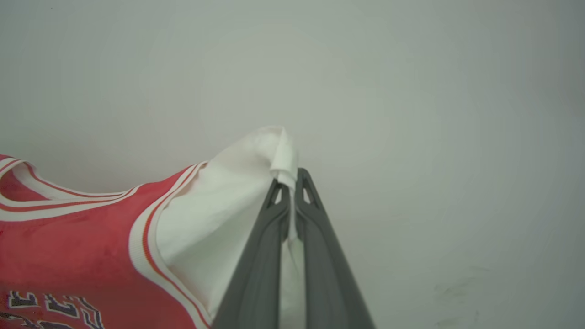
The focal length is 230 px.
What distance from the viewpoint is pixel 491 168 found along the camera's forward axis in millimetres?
316

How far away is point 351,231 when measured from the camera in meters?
0.354

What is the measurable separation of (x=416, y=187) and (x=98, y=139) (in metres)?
0.467

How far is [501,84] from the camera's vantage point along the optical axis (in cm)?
26.5

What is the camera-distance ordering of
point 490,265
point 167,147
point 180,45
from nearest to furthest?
1. point 180,45
2. point 167,147
3. point 490,265

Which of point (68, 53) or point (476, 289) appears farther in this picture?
point (476, 289)

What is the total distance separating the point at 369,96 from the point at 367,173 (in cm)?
10.9

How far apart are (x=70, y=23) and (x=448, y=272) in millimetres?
674

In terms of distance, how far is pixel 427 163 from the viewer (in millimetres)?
315

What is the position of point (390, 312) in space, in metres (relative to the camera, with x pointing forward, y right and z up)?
(0.411, 0.188, -0.288)

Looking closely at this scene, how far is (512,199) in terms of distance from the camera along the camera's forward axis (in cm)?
33.1

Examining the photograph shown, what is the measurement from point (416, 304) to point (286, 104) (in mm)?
432

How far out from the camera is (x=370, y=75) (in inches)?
10.90

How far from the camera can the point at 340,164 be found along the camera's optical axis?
0.319 m

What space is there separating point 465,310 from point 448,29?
19.40 inches

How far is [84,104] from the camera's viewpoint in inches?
11.59

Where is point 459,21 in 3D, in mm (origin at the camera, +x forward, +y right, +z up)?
(249, 195, 163)

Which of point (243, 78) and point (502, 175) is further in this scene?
point (502, 175)

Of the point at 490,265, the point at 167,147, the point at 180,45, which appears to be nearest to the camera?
the point at 180,45

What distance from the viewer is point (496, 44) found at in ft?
0.829

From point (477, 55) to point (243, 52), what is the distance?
283 millimetres

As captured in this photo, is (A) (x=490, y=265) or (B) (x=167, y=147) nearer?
(B) (x=167, y=147)

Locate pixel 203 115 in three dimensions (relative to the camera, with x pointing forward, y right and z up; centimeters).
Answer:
(29.7, -11.8, 6.1)
